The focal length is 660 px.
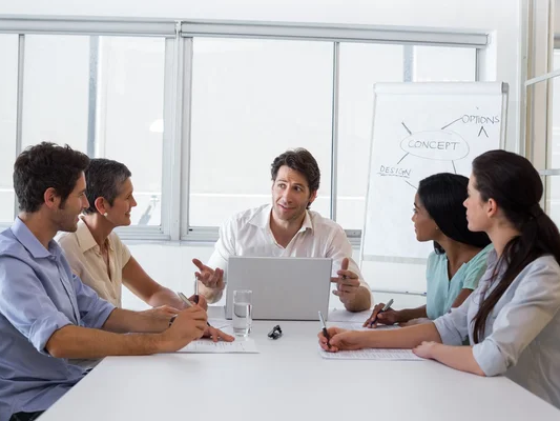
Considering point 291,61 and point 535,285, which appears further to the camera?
point 291,61

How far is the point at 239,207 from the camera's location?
4531mm

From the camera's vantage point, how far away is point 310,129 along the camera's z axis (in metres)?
4.39

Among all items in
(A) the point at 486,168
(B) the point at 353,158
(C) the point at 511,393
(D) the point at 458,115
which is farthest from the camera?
(B) the point at 353,158

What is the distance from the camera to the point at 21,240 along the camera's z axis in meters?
1.80

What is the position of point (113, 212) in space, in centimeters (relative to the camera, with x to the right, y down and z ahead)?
(-60, 1, 242)

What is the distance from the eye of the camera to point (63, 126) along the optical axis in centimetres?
431

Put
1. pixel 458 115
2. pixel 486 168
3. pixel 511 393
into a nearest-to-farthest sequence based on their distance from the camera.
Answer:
pixel 511 393, pixel 486 168, pixel 458 115

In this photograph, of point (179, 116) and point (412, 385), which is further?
point (179, 116)

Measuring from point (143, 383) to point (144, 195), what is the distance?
10.1ft

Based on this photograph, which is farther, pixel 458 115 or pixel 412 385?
pixel 458 115

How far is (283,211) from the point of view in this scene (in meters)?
2.87

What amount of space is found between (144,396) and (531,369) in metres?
1.01

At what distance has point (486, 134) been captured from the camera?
370cm

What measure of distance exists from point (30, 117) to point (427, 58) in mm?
2618

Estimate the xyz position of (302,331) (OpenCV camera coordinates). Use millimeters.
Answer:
(70, 379, 2093)

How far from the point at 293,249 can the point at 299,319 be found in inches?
25.4

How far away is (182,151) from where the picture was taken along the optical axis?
168 inches

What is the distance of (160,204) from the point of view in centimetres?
440

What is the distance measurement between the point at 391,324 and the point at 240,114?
95.5 inches

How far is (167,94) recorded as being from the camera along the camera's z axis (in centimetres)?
428

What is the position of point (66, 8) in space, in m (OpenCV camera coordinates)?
(-1.30, -1.23, 4.07)

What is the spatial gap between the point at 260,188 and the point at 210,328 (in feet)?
8.75
